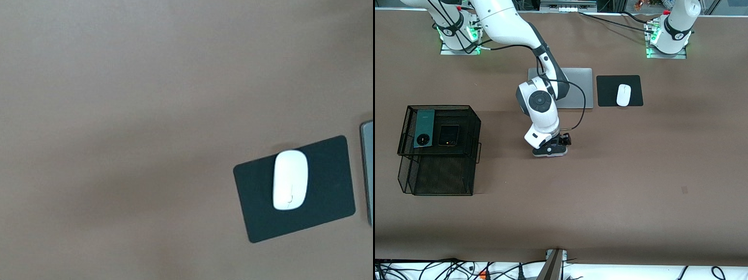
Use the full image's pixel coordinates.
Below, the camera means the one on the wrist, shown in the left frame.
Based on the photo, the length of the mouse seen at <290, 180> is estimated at 0.109 meters.
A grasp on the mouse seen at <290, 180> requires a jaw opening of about 0.060 meters.
